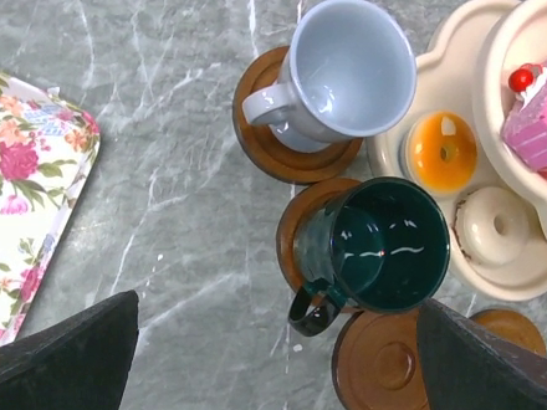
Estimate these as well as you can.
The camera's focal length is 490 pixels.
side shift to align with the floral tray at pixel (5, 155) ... 7.5 inches left
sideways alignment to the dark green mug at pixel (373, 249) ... 2.6 inches right
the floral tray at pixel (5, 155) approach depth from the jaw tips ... 6.6 inches
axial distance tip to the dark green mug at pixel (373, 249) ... 6.7 inches
